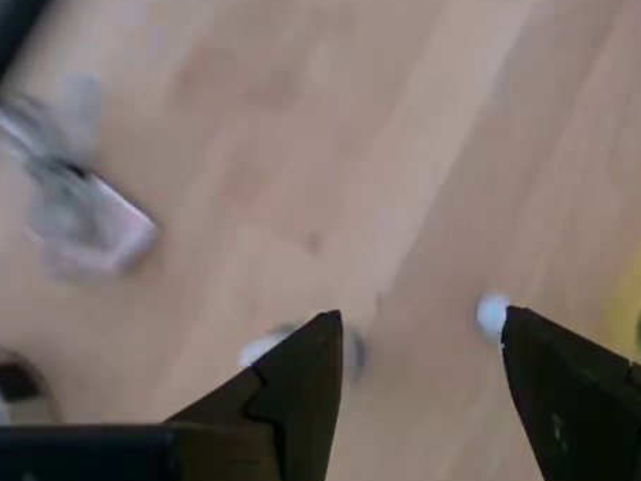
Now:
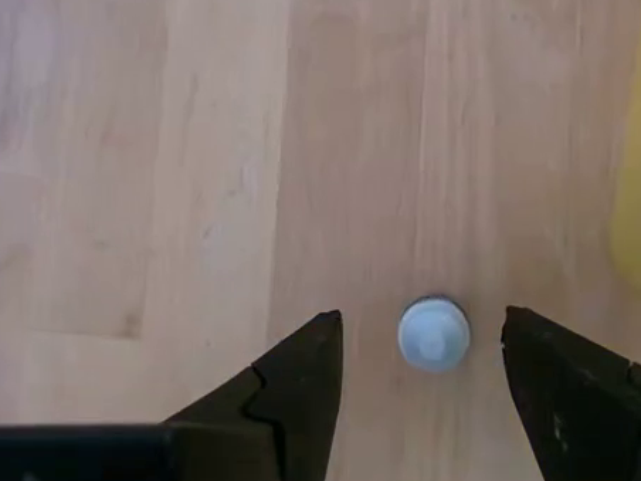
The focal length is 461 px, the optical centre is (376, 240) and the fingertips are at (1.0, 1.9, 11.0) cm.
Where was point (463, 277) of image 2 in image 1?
[517, 288]
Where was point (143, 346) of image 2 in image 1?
[317, 258]
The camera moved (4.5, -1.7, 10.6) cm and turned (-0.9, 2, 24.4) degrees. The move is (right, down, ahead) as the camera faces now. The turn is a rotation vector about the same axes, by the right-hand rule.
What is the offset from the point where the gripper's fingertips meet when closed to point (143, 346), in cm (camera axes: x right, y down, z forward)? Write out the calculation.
Same point in image 1: (317, 258)
Lens distortion: small
Corrected for the turn = (317, 258) rotated by (0.9, -2, -24.4) degrees = (312, 277)
Disparity in x = 312 - 143 = 169 px
Pixels from centre = 312 - 376 = -64 px
Depth = (focal length · move right - pixels from centre · move ahead) / disparity = (461 · 4.5 - (-64) · 10.6) / 169 = (2074.5 - (-678.4)) / 169 = 2752.9 / 169 = 16.3 cm
Right of the camera = (x - centre x) · depth / focal length = (143 - 376) · 16.3 / 461 = -8.2 cm
Down from the camera = (y - centre y) · depth / focal length = (346 - 240) · 16.3 / 461 = 3.7 cm
Offset = (right, down, depth) - fingertips = (-8.2, 3.7, 16.3) - (1.0, 1.9, 11.0) = (-9.2, 1.8, 5.3) cm
Would closing now pinch that exact spot? no
